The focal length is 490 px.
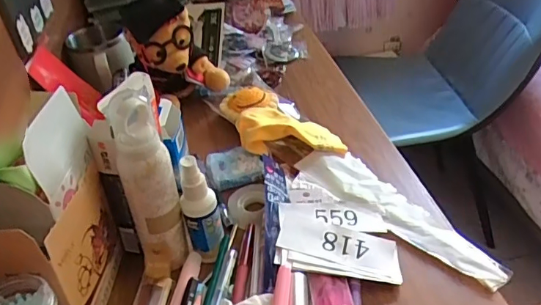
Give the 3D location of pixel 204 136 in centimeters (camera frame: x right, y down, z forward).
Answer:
(-9.7, -2.3, 72.6)

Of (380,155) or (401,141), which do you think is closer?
(380,155)

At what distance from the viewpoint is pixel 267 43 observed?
36.01 inches

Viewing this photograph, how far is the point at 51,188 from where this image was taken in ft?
1.20

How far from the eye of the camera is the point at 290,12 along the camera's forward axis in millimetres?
1054

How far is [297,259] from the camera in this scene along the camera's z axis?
0.45 metres

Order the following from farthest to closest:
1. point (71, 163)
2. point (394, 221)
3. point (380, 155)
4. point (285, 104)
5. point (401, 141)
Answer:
point (401, 141) > point (285, 104) > point (380, 155) > point (394, 221) > point (71, 163)

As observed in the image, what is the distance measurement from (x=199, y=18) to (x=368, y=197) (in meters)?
0.48

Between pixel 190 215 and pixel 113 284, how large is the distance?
0.11 meters

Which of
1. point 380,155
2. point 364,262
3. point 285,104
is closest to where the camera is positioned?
point 364,262

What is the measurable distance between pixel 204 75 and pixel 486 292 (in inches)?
19.85

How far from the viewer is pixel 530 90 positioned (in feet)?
4.14

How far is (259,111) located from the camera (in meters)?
0.65

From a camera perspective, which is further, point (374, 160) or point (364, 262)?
point (374, 160)

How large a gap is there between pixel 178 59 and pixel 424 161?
0.88 m

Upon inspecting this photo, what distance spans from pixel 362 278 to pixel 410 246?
0.07 meters

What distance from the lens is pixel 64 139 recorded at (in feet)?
1.29

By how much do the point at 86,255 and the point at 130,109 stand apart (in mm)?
134

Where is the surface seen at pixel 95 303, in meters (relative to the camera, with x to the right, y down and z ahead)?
(-0.157, 0.136, 0.443)

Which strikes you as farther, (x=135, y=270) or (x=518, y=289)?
(x=518, y=289)

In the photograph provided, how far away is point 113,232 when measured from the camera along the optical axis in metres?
0.49

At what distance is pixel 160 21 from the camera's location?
657 millimetres

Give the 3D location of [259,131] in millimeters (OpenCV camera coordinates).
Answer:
(-14, -25, 591)
